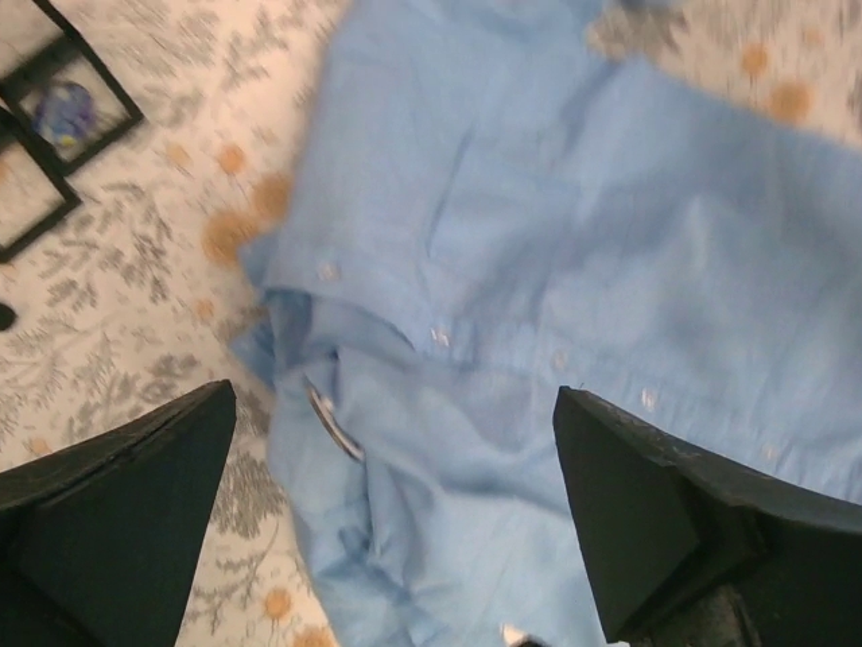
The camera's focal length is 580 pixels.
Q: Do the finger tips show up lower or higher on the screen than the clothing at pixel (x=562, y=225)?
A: lower
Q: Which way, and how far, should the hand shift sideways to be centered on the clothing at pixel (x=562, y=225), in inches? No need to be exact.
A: right 4 inches
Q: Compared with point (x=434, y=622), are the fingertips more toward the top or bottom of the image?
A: top
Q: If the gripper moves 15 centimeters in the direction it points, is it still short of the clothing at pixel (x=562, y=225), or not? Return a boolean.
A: true
